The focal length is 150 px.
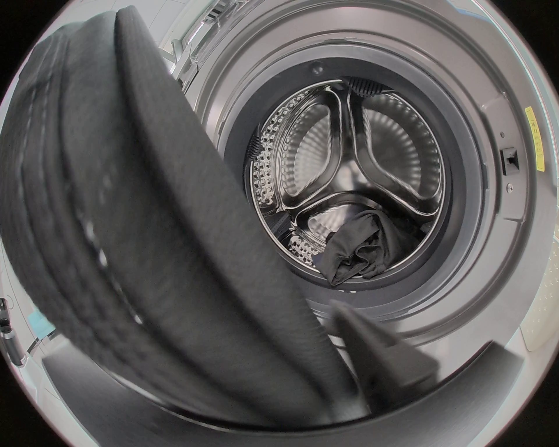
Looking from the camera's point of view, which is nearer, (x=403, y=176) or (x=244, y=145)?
(x=244, y=145)

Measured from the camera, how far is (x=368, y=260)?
0.712ft

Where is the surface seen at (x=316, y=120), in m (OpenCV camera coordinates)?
(0.102, -0.291, 0.370)

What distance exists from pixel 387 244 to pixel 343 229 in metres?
0.078

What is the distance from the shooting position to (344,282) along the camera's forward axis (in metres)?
0.225

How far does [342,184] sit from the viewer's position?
38.2cm

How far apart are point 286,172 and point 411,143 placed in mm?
378

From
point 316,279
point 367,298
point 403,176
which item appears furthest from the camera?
point 403,176

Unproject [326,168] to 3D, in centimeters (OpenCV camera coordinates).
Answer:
(12.6, -15.0, 39.0)

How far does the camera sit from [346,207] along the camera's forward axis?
1.339 feet

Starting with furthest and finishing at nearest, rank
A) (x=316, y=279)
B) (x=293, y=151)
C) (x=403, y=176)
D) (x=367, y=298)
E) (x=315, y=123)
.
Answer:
(x=293, y=151) > (x=315, y=123) > (x=403, y=176) > (x=316, y=279) > (x=367, y=298)

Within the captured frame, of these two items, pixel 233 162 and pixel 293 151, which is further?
pixel 293 151

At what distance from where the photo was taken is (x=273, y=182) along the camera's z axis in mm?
505

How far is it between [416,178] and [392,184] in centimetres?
6.8

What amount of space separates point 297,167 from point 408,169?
31.6cm

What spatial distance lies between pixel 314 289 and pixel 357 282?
69mm

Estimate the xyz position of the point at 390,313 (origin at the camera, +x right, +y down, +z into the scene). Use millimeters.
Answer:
(133, 110, 139)

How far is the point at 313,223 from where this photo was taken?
1.627 feet

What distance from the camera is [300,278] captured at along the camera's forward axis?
265 mm

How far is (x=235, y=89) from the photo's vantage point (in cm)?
14.8

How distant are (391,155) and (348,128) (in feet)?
0.424

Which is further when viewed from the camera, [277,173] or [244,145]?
[277,173]

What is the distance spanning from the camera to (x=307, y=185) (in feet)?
1.491
